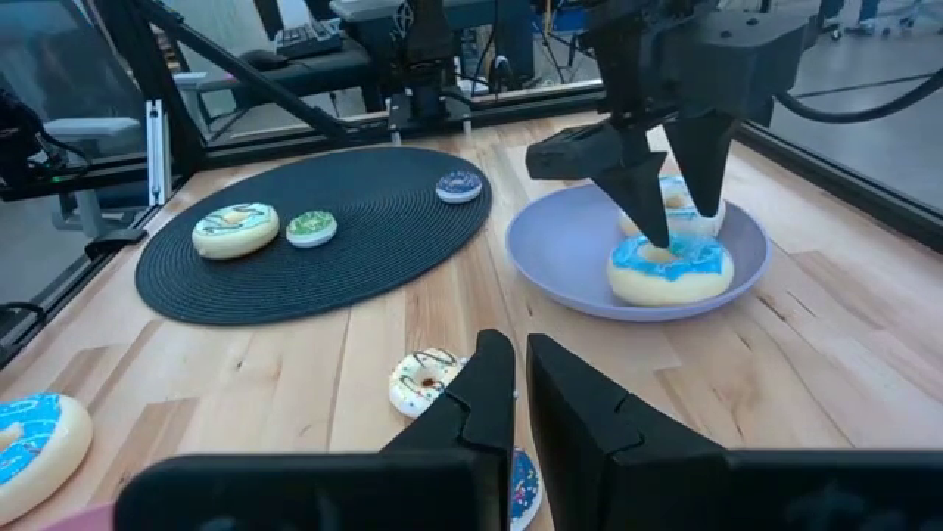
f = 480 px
1. by how far is the small cream donut at <44, 421> above or below the gripper axis in the wrist cam image
A. 12.3cm up
B. 12.3cm down
B
2. Does the lavender plate at <565, 235> appear on the right-hand side relative to the gripper?
A. No
B. Yes
B
3. would 60cm of forward travel leave the gripper short of the lavender plate at <565, 235>
A. Yes
B. No
B
4. How far forward of the tool tip is the small cream donut at <44, 421>, along the tool axis?
A. 13.2cm
B. 22.6cm
C. 7.8cm
A
5. How far across, left or right, is the small cream donut at <44, 421> from the jaws?
A. 26.0cm to the right
B. 26.0cm to the left
B
